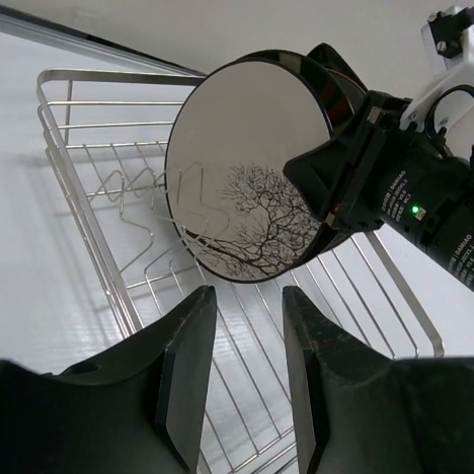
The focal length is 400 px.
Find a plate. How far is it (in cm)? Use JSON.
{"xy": [254, 115], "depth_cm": 37.3}
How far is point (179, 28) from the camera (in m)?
0.570
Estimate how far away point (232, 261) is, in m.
0.402
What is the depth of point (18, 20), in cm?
49.3
